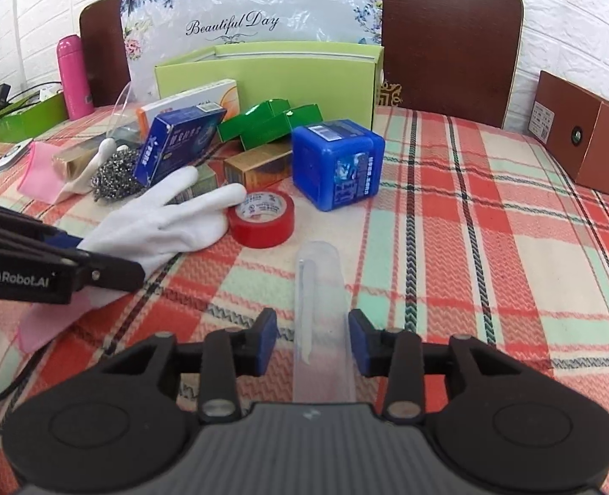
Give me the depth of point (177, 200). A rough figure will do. 217mm
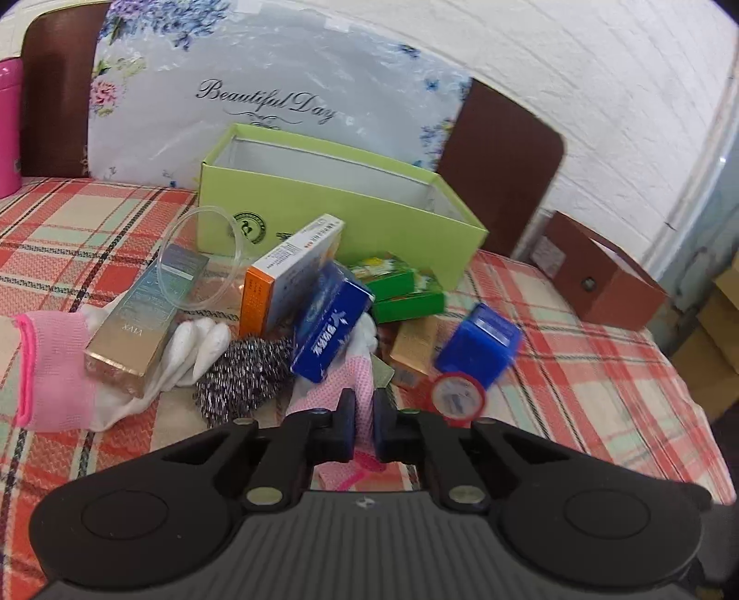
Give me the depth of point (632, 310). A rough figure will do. 496mm
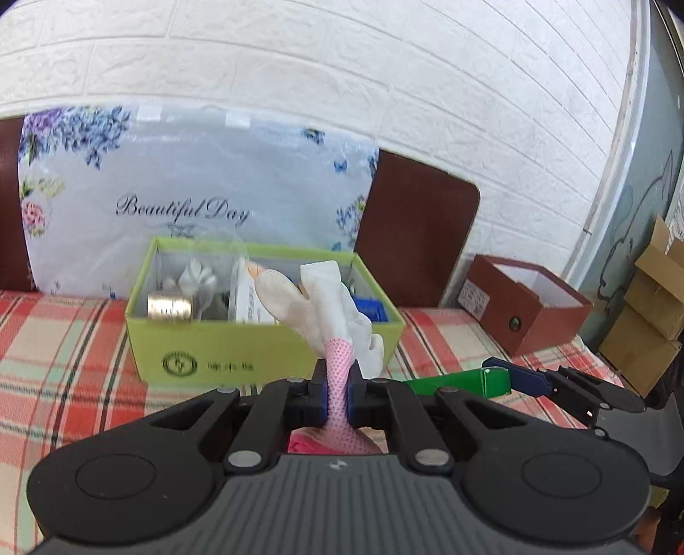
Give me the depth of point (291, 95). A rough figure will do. 338mm
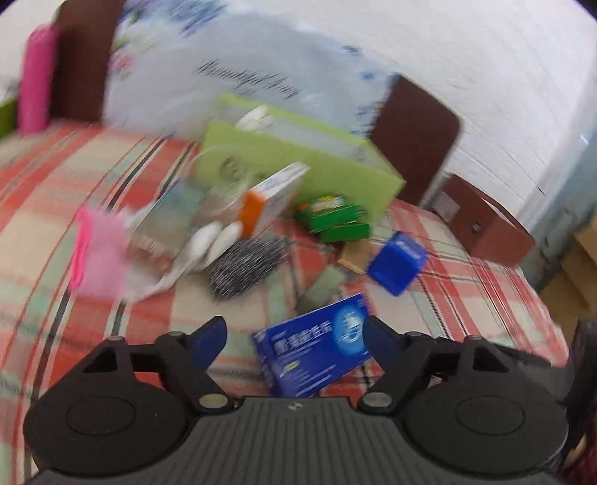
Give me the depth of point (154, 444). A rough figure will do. 41mm
